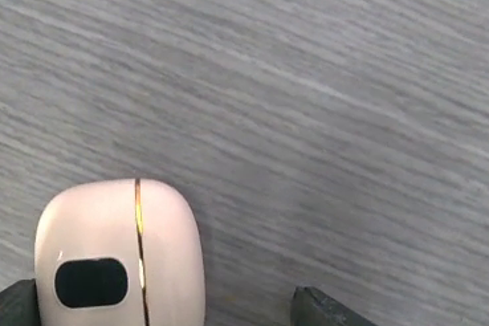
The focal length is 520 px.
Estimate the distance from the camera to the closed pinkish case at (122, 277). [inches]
5.3 inches
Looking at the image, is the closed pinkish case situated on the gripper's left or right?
left
